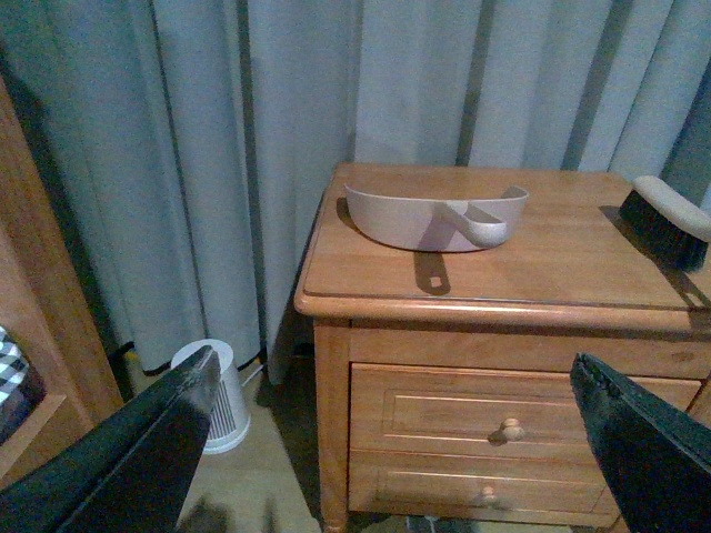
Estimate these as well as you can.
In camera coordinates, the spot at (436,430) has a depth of 525 millimetres.
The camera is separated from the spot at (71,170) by 766 millimetres.
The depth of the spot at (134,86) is 699 millimetres.
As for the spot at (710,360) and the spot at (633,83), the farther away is the spot at (633,83).
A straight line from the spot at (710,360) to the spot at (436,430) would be 296 millimetres long.
